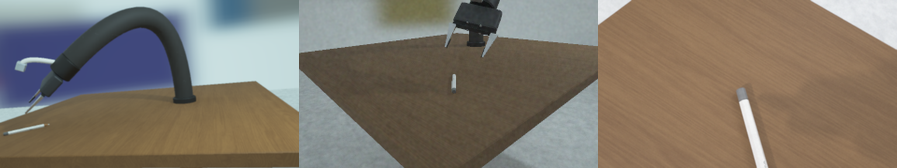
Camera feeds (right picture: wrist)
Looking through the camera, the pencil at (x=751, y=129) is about 0.18 meters away.
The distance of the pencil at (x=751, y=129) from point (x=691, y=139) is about 0.06 meters.
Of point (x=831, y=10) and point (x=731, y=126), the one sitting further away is point (x=831, y=10).
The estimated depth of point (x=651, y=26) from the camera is 0.22 meters.
